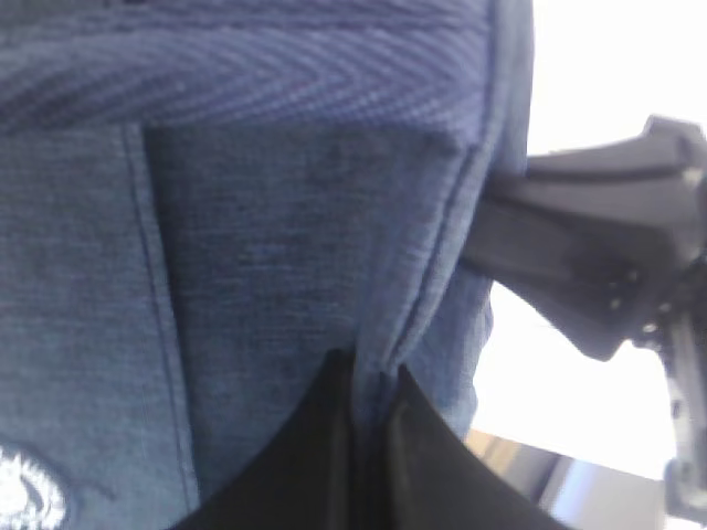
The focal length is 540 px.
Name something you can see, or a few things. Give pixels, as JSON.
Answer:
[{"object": "lunch bag", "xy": [254, 254]}, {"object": "round white logo", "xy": [28, 495]}]

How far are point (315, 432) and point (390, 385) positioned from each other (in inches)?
0.78

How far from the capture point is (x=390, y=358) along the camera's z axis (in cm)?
10.9

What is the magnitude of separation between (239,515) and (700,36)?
0.588 metres

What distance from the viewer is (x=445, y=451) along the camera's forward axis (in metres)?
0.079

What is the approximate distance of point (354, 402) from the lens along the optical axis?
3.80 inches

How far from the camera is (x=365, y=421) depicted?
0.098 metres

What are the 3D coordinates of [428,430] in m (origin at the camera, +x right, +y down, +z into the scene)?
(0.012, 0.029, 0.085)

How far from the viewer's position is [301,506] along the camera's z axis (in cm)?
6.5

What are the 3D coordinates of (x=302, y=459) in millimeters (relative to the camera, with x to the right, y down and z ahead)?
(-7, 30, 77)

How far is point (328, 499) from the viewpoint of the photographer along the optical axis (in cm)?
6.7

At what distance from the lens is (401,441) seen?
0.269 ft

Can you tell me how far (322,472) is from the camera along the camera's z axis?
73mm
